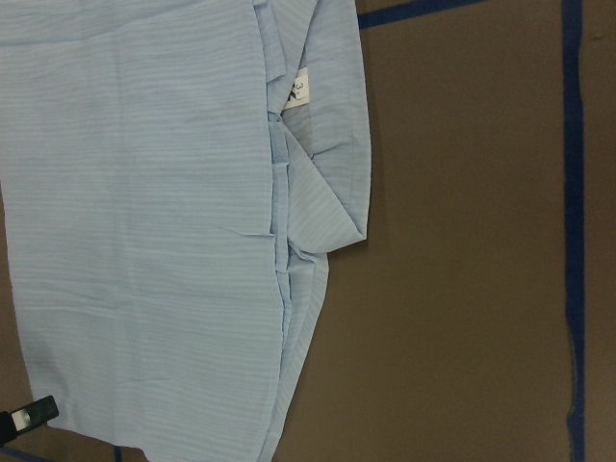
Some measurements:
**From the camera's point of view, is the surface at column 509, row 236 or the surface at column 44, row 254 farther away?**
surface at column 44, row 254

**how far between the surface at column 593, row 296 and the surface at column 345, row 425
Give it in centimetres. Digits only.**
18.7

**What distance separates the surface at column 330, row 91 from the camera (centimetres)? Digits only.**
30.6

